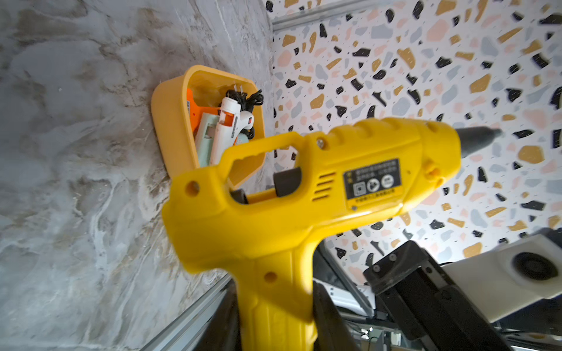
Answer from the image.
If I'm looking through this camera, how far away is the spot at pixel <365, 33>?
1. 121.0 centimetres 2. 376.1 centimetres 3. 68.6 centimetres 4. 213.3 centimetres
3. 68.6 centimetres
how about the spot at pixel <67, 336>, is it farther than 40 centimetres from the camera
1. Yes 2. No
2. No
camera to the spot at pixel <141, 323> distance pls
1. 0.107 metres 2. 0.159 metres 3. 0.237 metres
3. 0.237 metres
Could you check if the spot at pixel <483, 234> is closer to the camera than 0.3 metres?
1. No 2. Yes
1. No
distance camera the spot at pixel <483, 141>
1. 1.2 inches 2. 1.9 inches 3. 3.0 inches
3. 3.0 inches
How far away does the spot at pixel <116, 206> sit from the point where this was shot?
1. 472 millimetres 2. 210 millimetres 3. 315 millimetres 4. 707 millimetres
2. 210 millimetres
